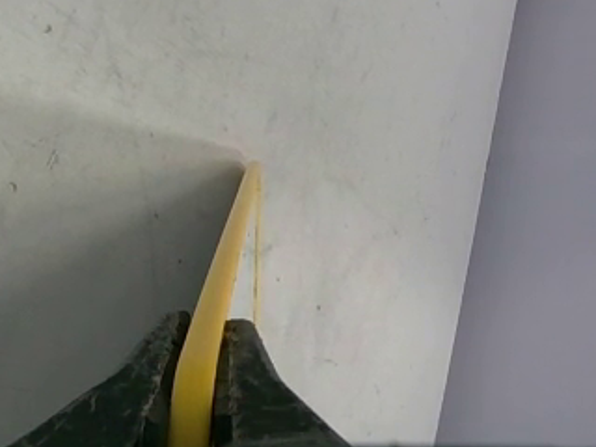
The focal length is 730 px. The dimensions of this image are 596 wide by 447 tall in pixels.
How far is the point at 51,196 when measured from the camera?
0.839ft

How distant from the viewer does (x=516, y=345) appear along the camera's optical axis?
846 mm

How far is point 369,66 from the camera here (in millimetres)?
508

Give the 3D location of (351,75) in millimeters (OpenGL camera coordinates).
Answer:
(34, 96, -483)

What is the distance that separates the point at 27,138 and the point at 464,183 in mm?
599

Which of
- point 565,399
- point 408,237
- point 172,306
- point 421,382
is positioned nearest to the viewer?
point 172,306

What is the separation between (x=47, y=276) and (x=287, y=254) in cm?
19.3

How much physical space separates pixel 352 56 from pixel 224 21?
15.4cm

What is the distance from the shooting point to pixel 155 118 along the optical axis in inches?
12.00

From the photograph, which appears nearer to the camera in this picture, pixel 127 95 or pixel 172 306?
pixel 127 95

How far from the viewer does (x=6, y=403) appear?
248 millimetres

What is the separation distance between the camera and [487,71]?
2.652 feet

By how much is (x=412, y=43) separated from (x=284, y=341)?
10.66 inches

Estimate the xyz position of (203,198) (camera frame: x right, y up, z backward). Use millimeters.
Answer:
(-45, 12, -345)

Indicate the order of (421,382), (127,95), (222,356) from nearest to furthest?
(222,356) < (127,95) < (421,382)

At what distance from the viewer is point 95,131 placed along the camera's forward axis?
0.27 m

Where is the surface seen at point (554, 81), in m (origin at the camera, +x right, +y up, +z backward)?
(0.302, 0.168, -0.901)

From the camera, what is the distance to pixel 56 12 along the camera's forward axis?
0.816 feet

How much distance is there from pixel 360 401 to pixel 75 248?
36.1cm

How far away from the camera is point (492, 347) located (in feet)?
2.81

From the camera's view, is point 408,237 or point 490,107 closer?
point 408,237

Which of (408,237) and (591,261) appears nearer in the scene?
(408,237)

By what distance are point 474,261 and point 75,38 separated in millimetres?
699
